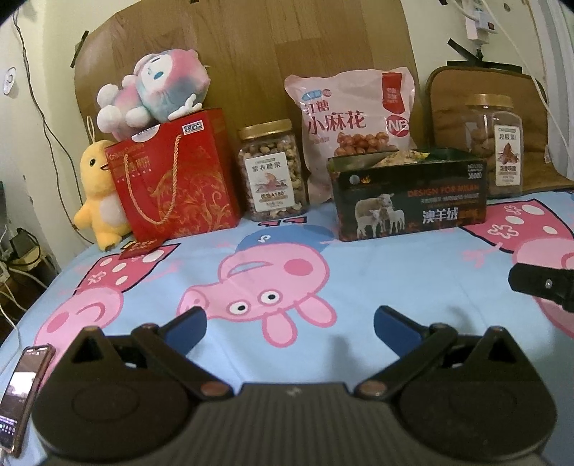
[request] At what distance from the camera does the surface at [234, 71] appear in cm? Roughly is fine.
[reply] 42 cm
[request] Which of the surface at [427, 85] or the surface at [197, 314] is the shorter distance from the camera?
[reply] the surface at [197, 314]
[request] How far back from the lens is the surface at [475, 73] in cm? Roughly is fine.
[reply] 36 cm
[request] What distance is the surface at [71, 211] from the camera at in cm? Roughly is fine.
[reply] 54 cm
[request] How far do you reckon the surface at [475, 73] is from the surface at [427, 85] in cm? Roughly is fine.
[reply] 12 cm
